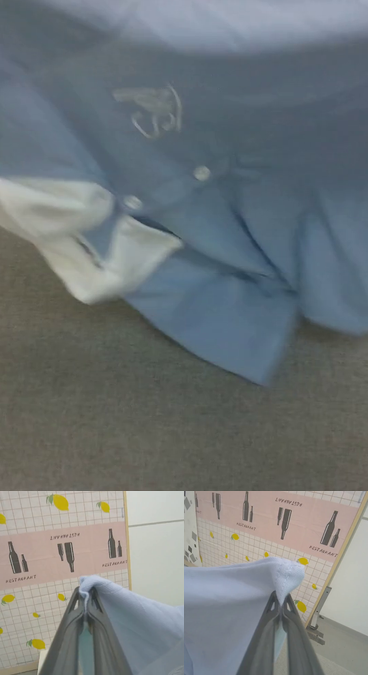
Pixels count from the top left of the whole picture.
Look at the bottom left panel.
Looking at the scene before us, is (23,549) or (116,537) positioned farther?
(116,537)

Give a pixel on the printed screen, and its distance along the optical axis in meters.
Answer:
[7, 559], 0.773 meters

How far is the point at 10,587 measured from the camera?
81.4 cm

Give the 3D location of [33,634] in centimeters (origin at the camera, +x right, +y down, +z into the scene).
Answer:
(-38.1, 33.7, 92.3)

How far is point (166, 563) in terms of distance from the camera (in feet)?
4.196

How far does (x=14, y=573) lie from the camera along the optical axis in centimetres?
80.0

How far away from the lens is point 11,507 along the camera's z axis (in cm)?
71.8

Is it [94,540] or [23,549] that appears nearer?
[23,549]

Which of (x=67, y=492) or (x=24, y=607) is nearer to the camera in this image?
(x=67, y=492)

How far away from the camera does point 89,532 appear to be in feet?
2.843

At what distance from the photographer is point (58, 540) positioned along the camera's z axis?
0.827 meters

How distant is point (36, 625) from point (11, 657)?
285 mm

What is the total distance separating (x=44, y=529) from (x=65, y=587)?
0.363 meters

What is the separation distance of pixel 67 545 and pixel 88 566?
0.584ft

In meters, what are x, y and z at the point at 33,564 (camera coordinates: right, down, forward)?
(-0.342, -0.109, 0.818)

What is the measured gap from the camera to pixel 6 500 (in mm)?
701

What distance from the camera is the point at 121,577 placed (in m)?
0.997

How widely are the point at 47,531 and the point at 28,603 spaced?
1.461 feet
